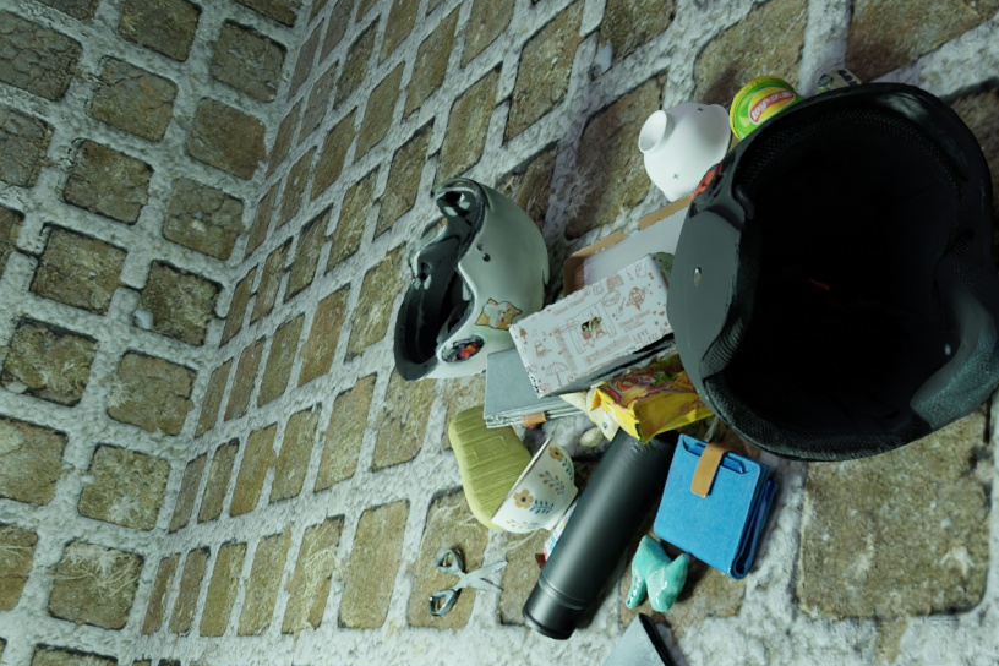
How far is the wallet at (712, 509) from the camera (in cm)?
102.3
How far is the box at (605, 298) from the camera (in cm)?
114.7
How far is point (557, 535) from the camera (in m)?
1.206
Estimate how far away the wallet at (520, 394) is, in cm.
132.9
